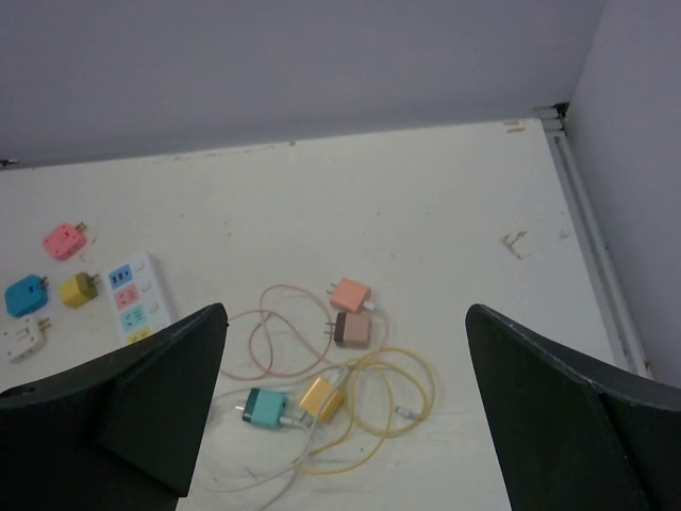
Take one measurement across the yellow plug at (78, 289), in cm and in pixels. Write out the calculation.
Physical size ≈ 4.4 cm
Edges: (71, 278), (85, 301)
Apparent size = √((85 − 71)² + (301 − 278)²) = 27 px
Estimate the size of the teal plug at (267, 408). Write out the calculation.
Physical size ≈ 4.6 cm
Edges: (246, 403), (282, 412)
Apparent size = √((282 − 246)² + (412 − 403)²) = 37 px
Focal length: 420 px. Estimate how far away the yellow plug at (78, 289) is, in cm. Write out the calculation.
Distance from the camera = focal length × physical size ÷ apparent size = 420 × 4.4 ÷ 27 = 68.4 cm
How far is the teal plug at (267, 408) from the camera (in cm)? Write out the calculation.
Distance from the camera = focal length × physical size ÷ apparent size = 420 × 4.6 ÷ 37 = 52.2 cm
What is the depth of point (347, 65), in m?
0.690
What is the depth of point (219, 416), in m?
0.537
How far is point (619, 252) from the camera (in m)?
0.591
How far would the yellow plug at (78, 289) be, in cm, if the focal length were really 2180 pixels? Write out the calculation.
Distance from the camera = focal length × physical size ÷ apparent size = 2180 × 4.4 ÷ 27 = 355.3 cm
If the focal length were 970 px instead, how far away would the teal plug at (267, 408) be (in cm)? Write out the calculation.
Distance from the camera = focal length × physical size ÷ apparent size = 970 × 4.6 ÷ 37 = 120.6 cm
